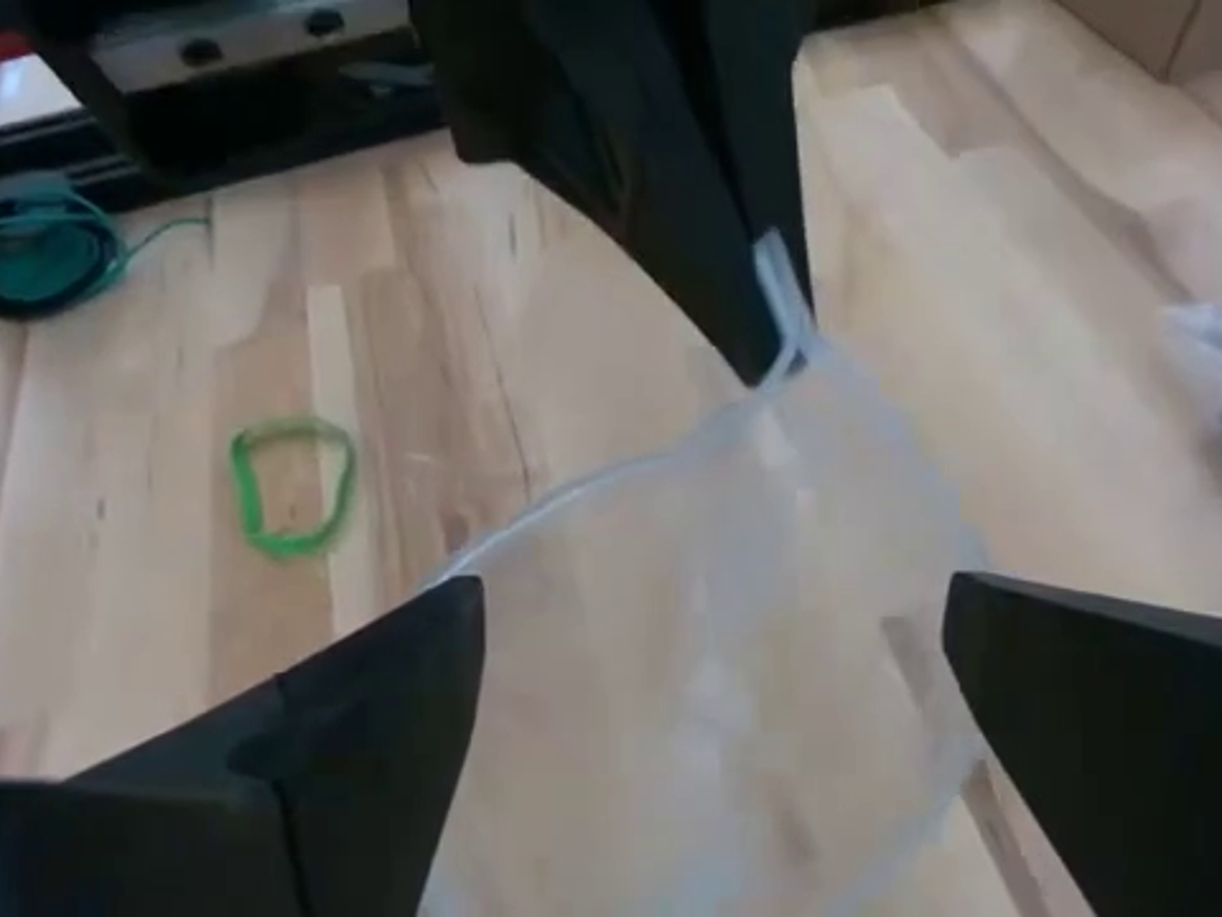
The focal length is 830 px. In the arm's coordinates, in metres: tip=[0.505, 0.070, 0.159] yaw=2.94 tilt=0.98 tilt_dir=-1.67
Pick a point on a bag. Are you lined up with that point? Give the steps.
Bag: pixel (726, 742)
Spot straight below the gripper: (751, 840)
Gap right in the image ≈ -0.006 m
Gap up in the image ≈ 0.028 m
Image right, in the arm's axes = (cos(yaw), sin(yaw)) = (cos(2.94), sin(2.94)) = (-0.980, 0.200)
Image up, in the arm's axes = (-sin(yaw), cos(yaw)) = (-0.200, -0.980)
Move = gap right × image right + gap up × image up = -0.006 × (-0.980, 0.200) + 0.028 × (-0.200, -0.980) = (0.000, -0.029) m
Goal = tip + move = (0.505, 0.070) + (0.000, -0.029) = (0.505, 0.041) m
Length of the move = √(0.000² + (-0.029)²) = 0.029 m
Lined up (within 0.02 m)? 0.029 ≥ 0.02, so no
